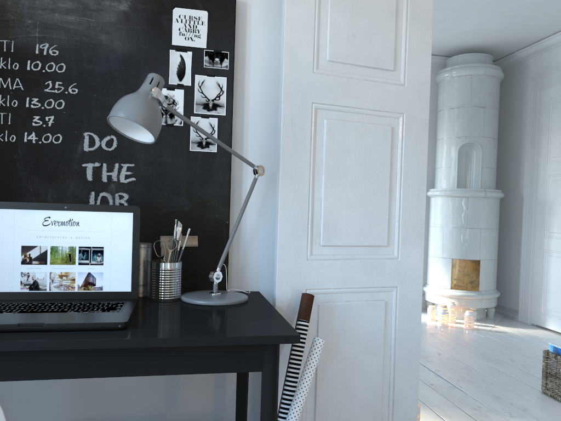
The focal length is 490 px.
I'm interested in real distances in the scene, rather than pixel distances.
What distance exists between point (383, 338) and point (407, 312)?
15cm

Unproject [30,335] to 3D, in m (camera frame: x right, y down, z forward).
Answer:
(-0.59, 0.27, 1.15)

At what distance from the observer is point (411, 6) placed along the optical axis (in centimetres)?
200

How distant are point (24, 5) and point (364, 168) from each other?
4.56 ft

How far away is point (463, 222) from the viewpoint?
16.1 feet

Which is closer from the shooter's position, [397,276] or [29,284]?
[29,284]

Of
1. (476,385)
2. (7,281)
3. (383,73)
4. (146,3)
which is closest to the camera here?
(7,281)

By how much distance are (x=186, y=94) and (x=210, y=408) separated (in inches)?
49.4

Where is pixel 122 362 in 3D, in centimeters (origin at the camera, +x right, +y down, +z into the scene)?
(-39, 35, 120)

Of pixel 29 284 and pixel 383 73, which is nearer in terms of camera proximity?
pixel 29 284

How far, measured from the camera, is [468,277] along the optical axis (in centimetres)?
490

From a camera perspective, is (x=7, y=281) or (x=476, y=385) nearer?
(x=7, y=281)

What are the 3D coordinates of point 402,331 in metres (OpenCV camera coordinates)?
(0.51, 0.47, 2.04)

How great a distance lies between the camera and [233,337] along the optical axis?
1197 millimetres

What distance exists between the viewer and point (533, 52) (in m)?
4.93

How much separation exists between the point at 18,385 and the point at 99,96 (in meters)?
1.12

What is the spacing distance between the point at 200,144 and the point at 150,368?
94 centimetres

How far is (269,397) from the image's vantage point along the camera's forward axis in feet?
4.14

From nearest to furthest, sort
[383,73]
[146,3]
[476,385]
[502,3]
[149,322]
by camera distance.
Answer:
[149,322], [146,3], [383,73], [476,385], [502,3]

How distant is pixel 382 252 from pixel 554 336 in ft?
10.9

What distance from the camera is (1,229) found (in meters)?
1.44

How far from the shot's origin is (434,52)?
5.22 meters

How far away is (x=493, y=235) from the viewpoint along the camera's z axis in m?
4.95
